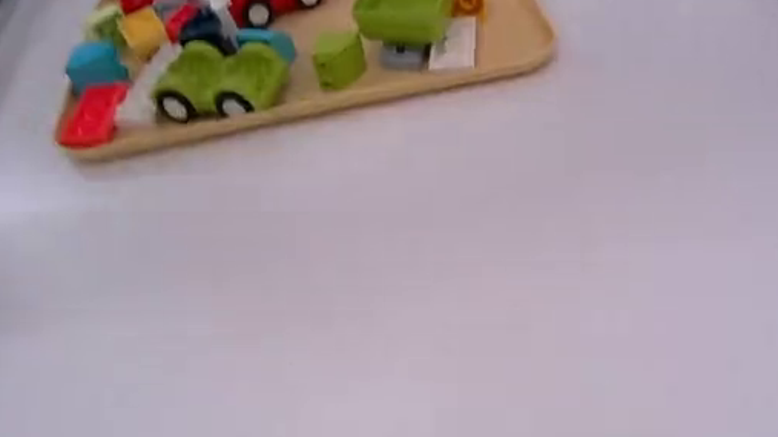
Input: I want a half-size crop that excludes the green car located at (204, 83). Which half do I discard, right or left?
Output: left
Input: Compared with the left side of the image, does the right side show less or more of the green car?
Output: less
